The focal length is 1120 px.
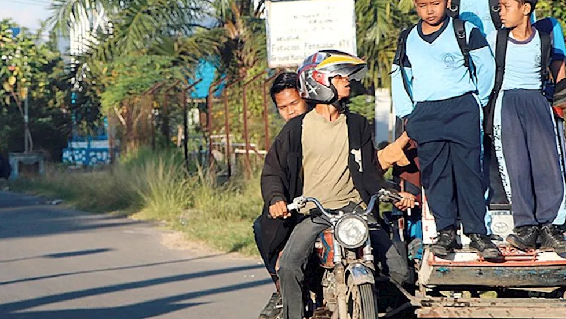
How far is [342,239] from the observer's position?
18.9 feet

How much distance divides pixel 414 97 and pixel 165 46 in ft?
57.3

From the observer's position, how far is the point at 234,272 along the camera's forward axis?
1175 centimetres

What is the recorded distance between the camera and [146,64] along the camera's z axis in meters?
26.7

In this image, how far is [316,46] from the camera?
60.4 feet

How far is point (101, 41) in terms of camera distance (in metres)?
23.9

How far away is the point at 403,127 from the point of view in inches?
267

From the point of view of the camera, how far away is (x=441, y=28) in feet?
20.6

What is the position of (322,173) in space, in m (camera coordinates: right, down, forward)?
(0.23, 0.08, 6.36)

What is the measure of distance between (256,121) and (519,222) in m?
15.3

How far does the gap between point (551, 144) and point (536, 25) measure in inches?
34.4

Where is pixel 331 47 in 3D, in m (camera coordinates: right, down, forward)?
(0.81, -1.87, 18.64)

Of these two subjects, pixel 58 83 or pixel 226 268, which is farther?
pixel 58 83

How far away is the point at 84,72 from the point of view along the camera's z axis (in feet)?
81.1

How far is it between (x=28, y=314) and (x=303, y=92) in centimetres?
412

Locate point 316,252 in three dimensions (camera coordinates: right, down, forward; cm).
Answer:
(18, 51, 621)

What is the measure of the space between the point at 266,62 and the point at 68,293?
492 inches

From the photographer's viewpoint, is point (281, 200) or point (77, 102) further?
point (77, 102)

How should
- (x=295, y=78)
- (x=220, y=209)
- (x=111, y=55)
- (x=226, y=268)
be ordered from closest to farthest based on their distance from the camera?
(x=295, y=78)
(x=226, y=268)
(x=220, y=209)
(x=111, y=55)

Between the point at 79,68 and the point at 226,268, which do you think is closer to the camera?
the point at 226,268

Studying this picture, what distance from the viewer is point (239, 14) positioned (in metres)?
23.5

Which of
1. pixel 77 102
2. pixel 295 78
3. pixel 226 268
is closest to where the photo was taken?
pixel 295 78

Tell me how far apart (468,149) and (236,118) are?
16.0m
